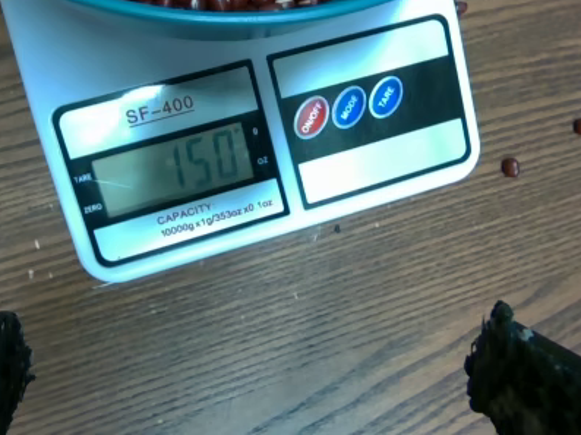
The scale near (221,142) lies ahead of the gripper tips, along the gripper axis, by 8.1 centimeters.
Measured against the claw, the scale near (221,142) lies left.
